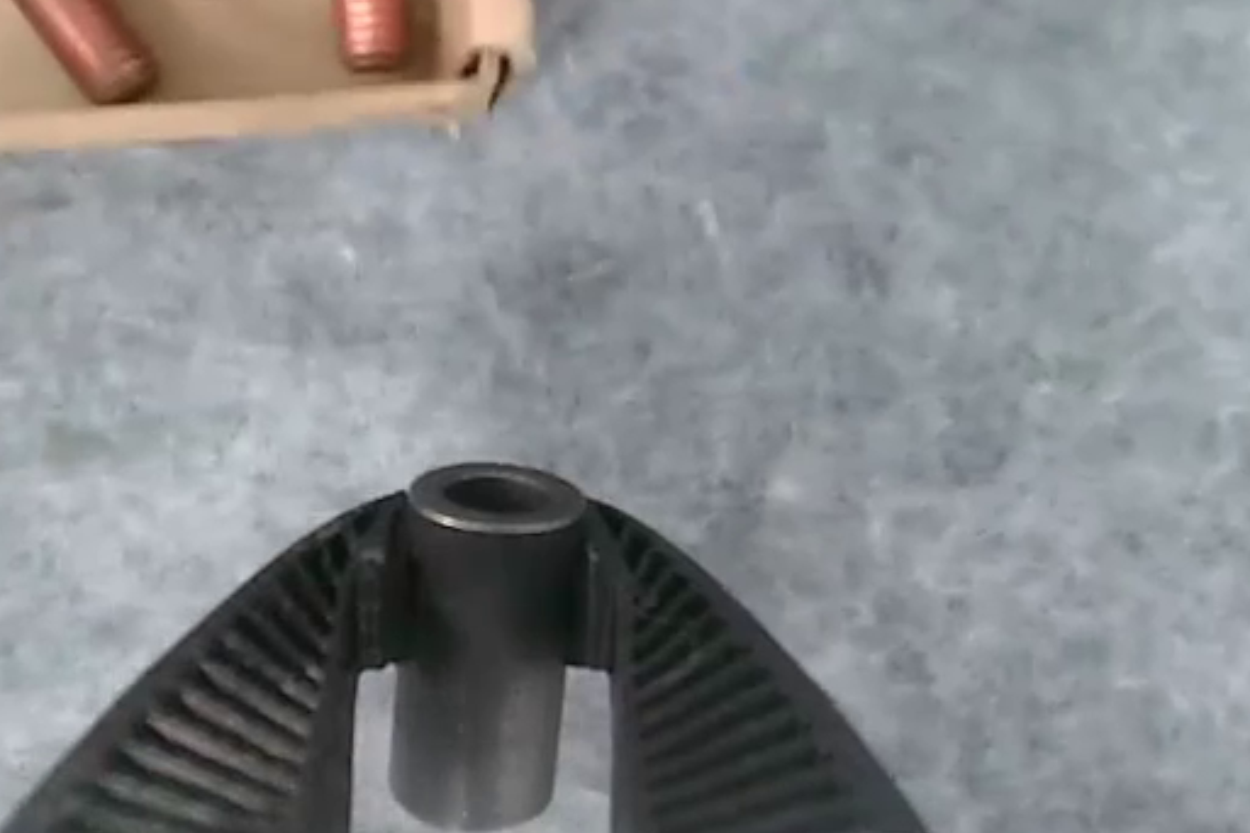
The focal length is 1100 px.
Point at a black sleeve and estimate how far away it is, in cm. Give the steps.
Position in the image: (486, 658)
Opposite edges: (487, 828), (508, 466)
Size in the image = √((508 - 487)² + (828 - 466)²) = 363 px
Real size ≈ 3.9 cm
Distance from the camera = focal length · real size / size in the image = 1100 · 3.9 / 363 = 11.8 cm
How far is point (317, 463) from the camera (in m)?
0.148
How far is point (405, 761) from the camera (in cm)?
12.1
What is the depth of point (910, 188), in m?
0.148
